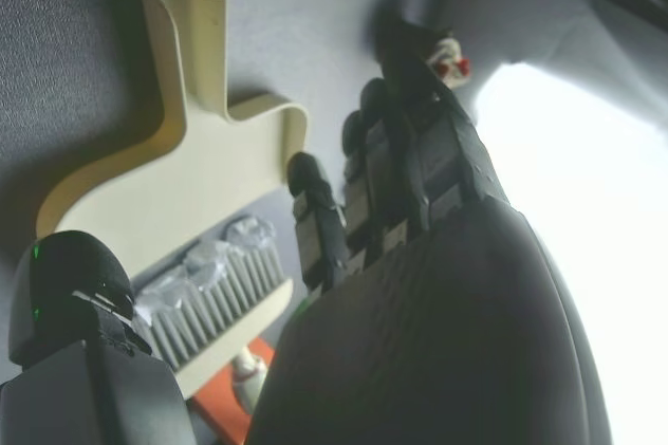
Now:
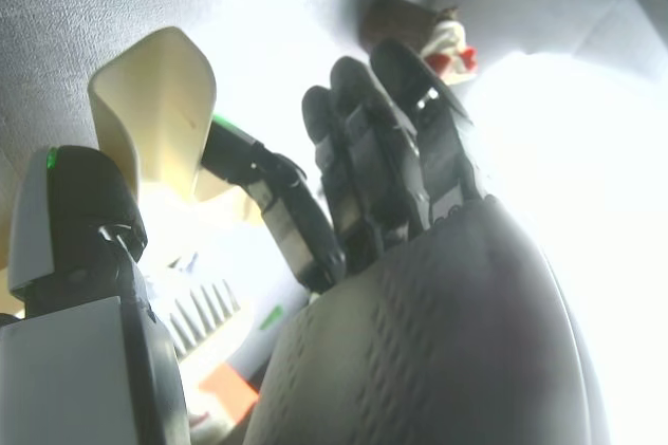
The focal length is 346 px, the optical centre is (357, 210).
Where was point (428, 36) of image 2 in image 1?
[431, 50]
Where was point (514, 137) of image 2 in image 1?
[507, 132]
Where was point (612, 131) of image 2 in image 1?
[586, 120]
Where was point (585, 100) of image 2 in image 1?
[561, 97]
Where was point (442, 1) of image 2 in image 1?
[441, 23]
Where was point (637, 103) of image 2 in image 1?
[603, 95]
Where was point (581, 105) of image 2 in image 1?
[559, 100]
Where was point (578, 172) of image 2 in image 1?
[563, 158]
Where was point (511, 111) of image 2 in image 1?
[503, 109]
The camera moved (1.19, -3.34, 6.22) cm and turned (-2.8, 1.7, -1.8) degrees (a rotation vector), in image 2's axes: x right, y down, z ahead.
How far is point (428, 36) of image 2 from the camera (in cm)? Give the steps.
Same point in image 1: (431, 50)
Lens distortion: small
Without the rotation = (431, 50) rotated by (2.8, -1.7, 1.8) degrees = (427, 32)
Shift in y = 32 - 36 = -4 px, too small to triangulate
Depth by eye ~ 22.8 cm
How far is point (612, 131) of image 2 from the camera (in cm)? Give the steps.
Same point in image 1: (586, 120)
Lens distortion: small
Without the rotation = (586, 120) rotated by (2.8, -1.7, 1.8) degrees = (577, 111)
Shift in x = 577 - 612 = -35 px
Pixels from centre = 577 - 357 = 220 px
Depth = (focal length * move right - pixels from centre * move ahead) / shift = (346 * 1.19 - 220 * 6.22) / (-35) = (411.74 - 1368.4) / (-35) = -956.66 / (-35) = 27.3 cm
